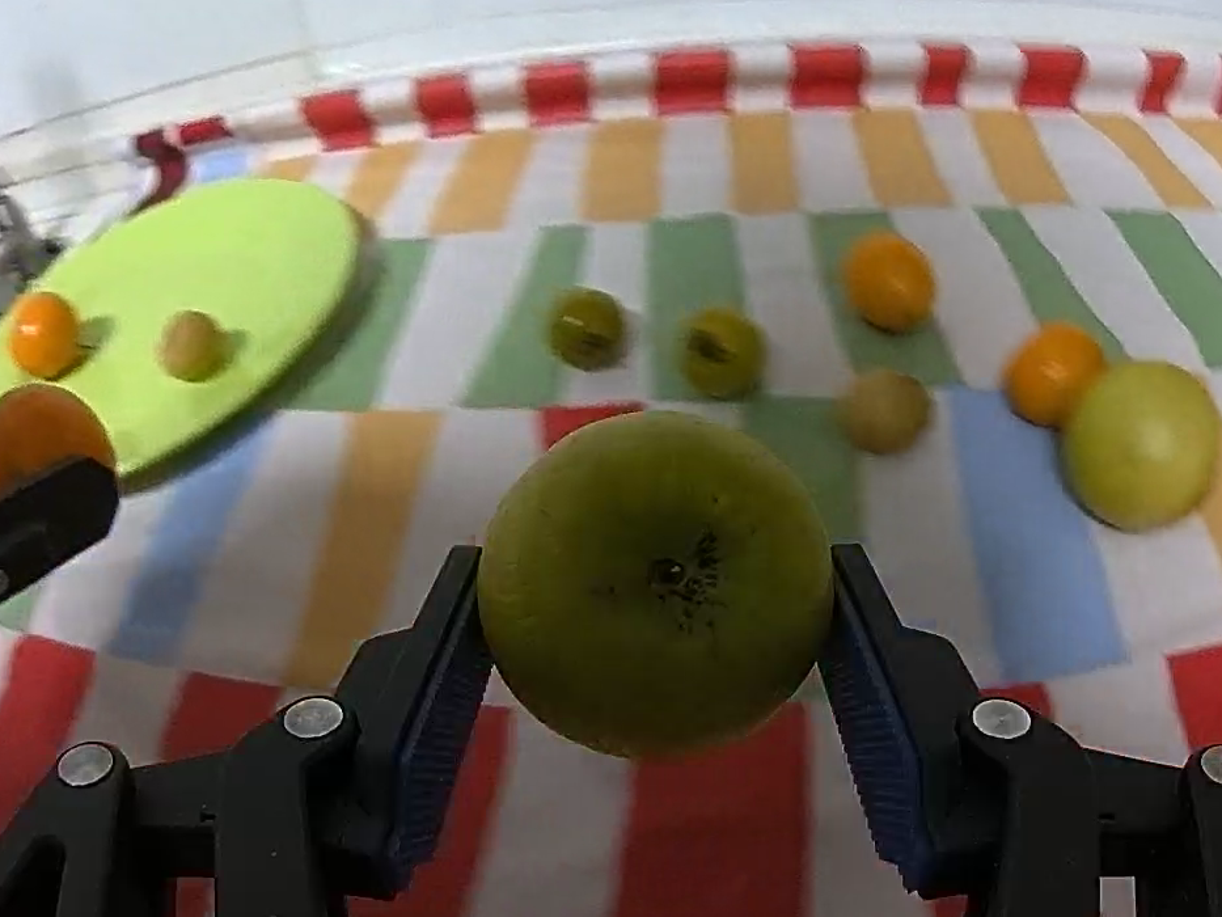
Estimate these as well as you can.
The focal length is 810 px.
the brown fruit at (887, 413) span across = 27mm.
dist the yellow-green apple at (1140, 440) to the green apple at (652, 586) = 165mm.
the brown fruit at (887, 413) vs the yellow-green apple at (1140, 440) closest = The yellow-green apple.
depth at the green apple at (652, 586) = 92mm.
